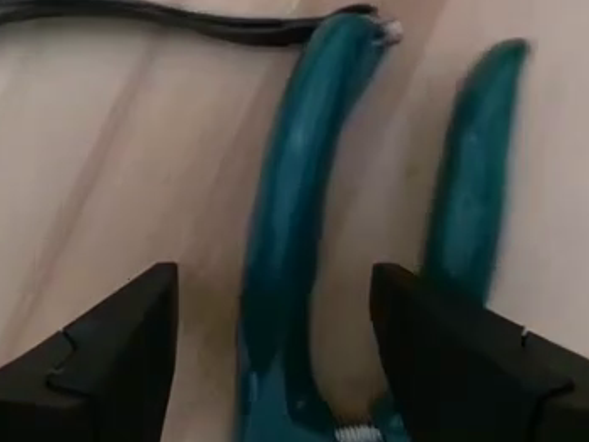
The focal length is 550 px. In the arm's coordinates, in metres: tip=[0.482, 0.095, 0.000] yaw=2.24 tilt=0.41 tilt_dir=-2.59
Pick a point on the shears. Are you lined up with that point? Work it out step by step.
Shears: at (313, 226)
Going straight down, the gripper lands at: (279, 292)
Gap right in the image ~ 0.004 m
Gap up in the image ~ 0.013 m
Image right, in the arm's axes = (cos(yaw), sin(yaw)) = (cos(2.24), sin(2.24)) = (-0.620, 0.784)
Image up, in the arm's axes = (-sin(yaw), cos(yaw)) = (-0.784, -0.620)
Move = gap right * image right + gap up * image up = 0.004 * (-0.620, 0.784) + 0.013 * (-0.784, -0.620) = (-0.013, -0.005) m
Goal = tip + move = (0.482, 0.095) + (-0.013, -0.005) = (0.469, 0.090) m
Length of the move = sqrt((-0.013)**2 + (-0.005)**2) = 0.014 m
Lined up (within 0.02 m)? 0.014 < 0.02, so yes
